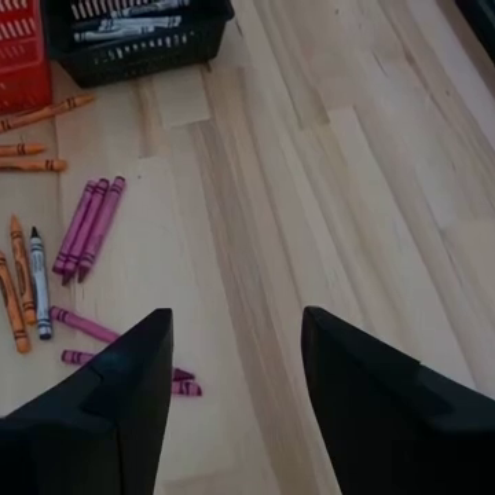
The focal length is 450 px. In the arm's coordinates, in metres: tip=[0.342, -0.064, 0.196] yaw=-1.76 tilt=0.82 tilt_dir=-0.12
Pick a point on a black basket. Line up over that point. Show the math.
Black basket: at (105, 62)
Where the gripper would land: (237, 413)
Error right in the picture ≈ -0.100 m
Error up in the picture ≈ 0.274 m
Picture right, in the arm's axes = (cos(yaw), sin(yaw)) = (cos(-1.76), sin(-1.76)) = (-0.188, -0.982)
Picture up, in the arm's axes = (-sin(yaw), cos(yaw)) = (0.982, -0.188)
Move = error right × picture right + error up × picture up = -0.100 × (-0.188, -0.982) + 0.274 × (0.982, -0.188) = (0.288, 0.047) m
Goal = tip + move = (0.342, -0.064) + (0.288, 0.047) = (0.630, -0.017) m
Length of the move = √(0.288² + 0.047²) = 0.292 m
Lined up to begin with (within 0.02 m)? 0.292 ≥ 0.02, so no
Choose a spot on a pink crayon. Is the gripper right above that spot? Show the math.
Pink crayon: at (99, 332)
Where the gripper would land: (237, 413)
Error right in the picture ≈ -0.094 m
Error up in the picture ≈ 0.053 m
Picture right, in the arm's axes = (cos(yaw), sin(yaw)) = (cos(-1.76), sin(-1.76)) = (-0.188, -0.982)
Picture up, in the arm's axes = (-sin(yaw), cos(yaw)) = (0.982, -0.188)
Move = error right × picture right + error up × picture up = -0.094 × (-0.188, -0.982) + 0.053 × (0.982, -0.188) = (0.070, 0.082) m
Goal = tip + move = (0.342, -0.064) + (0.070, 0.082) = (0.412, 0.018) m
Length of the move = √(0.070² + 0.082²) = 0.108 m
Lined up (within 0.02 m)? 0.108 ≥ 0.02, so no
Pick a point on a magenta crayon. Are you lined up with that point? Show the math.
Magenta crayon: at (114, 193)
Where the gripper would land: (237, 413)
Error right in the picture ≈ -0.090 m
Error up in the picture ≈ 0.164 m
Picture right, in the arm's axes = (cos(yaw), sin(yaw)) = (cos(-1.76), sin(-1.76)) = (-0.188, -0.982)
Picture up, in the arm's axes = (-sin(yaw), cos(yaw)) = (0.982, -0.188)
Move = error right × picture right + error up × picture up = -0.090 × (-0.188, -0.982) + 0.164 × (0.982, -0.188) = (0.178, 0.058) m
Goal = tip + move = (0.342, -0.064) + (0.178, 0.058) = (0.520, -0.006) m
Length of the move = √(0.178² + 0.058²) = 0.187 m
Lined up (within 0.02 m)? 0.187 ≥ 0.02, so no
